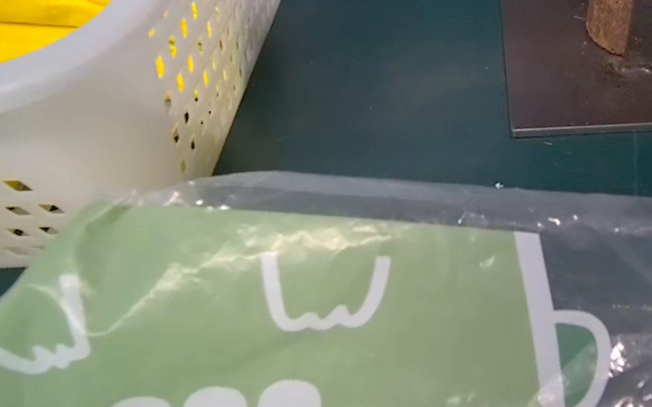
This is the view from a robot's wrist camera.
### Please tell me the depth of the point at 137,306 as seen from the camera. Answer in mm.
Around 165 mm

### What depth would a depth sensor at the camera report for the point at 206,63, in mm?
Around 256 mm

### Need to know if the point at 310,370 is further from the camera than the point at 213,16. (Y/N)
N

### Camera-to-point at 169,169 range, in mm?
Around 234 mm

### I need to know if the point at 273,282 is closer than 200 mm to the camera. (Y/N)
Y

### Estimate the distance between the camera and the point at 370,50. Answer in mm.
Around 331 mm

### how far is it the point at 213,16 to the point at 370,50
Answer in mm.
Around 102 mm

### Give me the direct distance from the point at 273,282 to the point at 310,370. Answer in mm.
Around 24 mm

